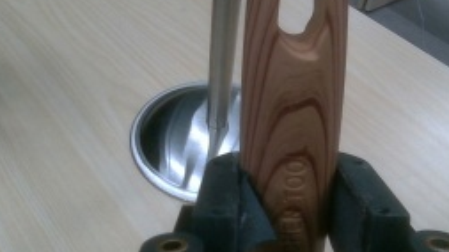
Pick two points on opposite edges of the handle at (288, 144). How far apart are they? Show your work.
True size ≈ 2.3 cm
Edges: (241, 142), (337, 147)
Size in pixels = √((337 - 241)² + (147 - 142)²) = 96 px
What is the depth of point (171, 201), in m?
0.304
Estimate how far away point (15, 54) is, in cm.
38.7
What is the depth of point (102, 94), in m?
0.366
